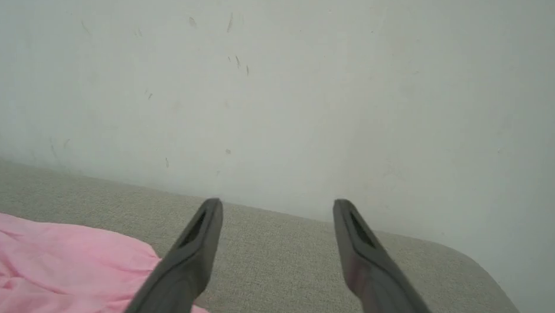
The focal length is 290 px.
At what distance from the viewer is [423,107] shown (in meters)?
0.484

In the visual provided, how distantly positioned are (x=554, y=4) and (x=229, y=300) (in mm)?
583

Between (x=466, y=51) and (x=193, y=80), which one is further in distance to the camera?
(x=193, y=80)

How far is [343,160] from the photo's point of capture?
0.537 m

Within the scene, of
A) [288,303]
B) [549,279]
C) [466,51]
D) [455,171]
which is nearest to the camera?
[288,303]

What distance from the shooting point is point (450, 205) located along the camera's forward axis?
539 mm

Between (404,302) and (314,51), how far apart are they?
459 millimetres

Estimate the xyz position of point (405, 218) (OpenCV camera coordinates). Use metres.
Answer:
(0.250, 0.121, 0.562)

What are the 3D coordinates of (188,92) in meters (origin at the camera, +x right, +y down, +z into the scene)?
(-0.161, -0.116, 0.531)

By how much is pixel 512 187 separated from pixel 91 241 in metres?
0.650

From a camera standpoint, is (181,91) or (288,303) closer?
(288,303)

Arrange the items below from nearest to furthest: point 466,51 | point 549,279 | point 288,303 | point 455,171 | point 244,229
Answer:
point 288,303, point 244,229, point 466,51, point 455,171, point 549,279

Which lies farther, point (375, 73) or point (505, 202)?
point (505, 202)

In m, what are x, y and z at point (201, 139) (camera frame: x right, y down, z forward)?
(-0.147, -0.031, 0.561)

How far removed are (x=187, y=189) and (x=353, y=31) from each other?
428 mm

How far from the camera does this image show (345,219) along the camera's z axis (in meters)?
0.095

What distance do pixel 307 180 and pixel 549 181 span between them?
0.429 m

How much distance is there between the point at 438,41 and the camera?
0.445 meters

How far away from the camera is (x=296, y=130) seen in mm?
529

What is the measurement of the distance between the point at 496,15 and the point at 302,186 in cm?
40.5

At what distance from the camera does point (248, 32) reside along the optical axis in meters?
0.480

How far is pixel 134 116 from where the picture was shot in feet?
1.846

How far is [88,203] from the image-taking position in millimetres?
393
